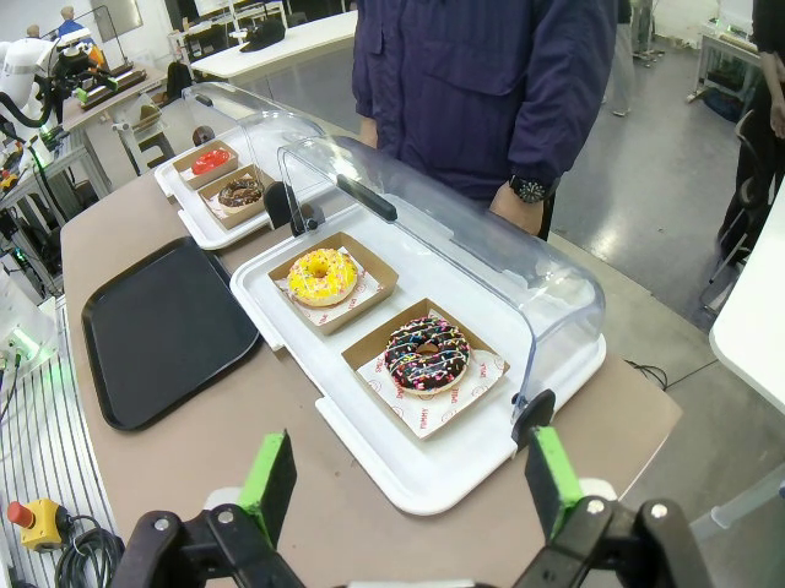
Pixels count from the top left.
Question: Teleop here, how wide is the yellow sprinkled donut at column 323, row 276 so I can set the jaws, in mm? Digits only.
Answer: 91

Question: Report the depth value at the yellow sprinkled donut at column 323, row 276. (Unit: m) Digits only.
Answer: 0.583

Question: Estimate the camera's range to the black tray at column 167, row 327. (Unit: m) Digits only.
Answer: 0.608

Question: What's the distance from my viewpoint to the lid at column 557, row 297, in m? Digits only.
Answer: 0.334

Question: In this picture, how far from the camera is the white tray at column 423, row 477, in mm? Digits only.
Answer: 398

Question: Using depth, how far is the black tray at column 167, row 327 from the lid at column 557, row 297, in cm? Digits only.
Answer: 53.4

